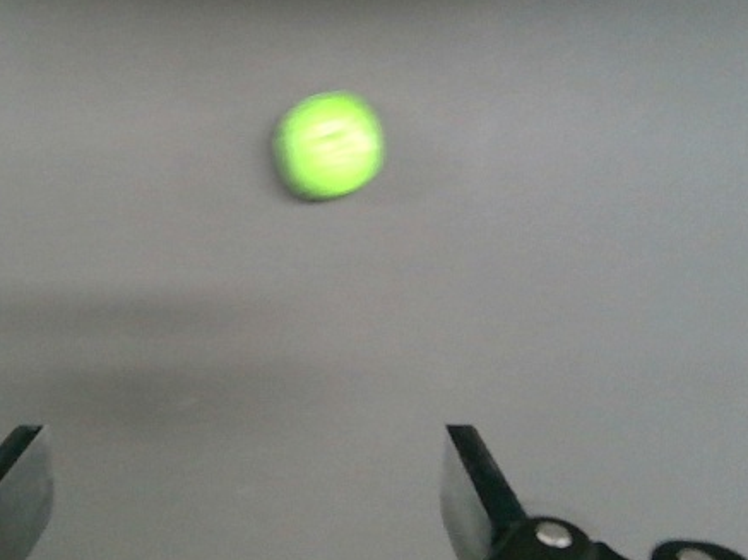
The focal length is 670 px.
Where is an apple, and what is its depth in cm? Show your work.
Location: (329, 142)
Endpoints: (320, 95), (337, 198)
Apparent span = sqrt((337 - 320)**2 + (198 - 95)**2) = 104 px
Actual span ~ 7.0 cm
Depth = focal length * actual span / apparent span = 670 * 7.0 / 104 = 45.1 cm
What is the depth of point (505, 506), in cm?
11.4
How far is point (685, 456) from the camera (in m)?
0.54
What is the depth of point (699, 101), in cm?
51.1
